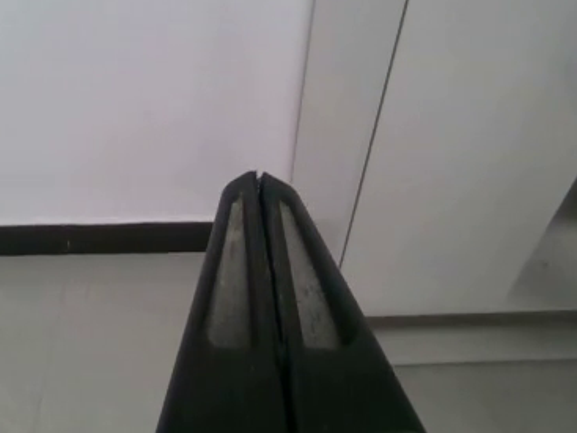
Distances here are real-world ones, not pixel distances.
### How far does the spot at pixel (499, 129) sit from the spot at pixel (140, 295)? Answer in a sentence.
The distance is about 639 millimeters.

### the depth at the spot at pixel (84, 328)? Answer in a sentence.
It's 850 millimeters away.

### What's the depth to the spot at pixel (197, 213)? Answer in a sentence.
It's about 950 millimeters away.

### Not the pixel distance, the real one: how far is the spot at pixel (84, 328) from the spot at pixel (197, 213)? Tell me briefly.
287 millimeters or so.

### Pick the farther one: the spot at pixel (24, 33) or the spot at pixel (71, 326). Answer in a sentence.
I'd go with the spot at pixel (71, 326).

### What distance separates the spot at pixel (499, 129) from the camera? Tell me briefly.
Somewhere near 566 millimeters.

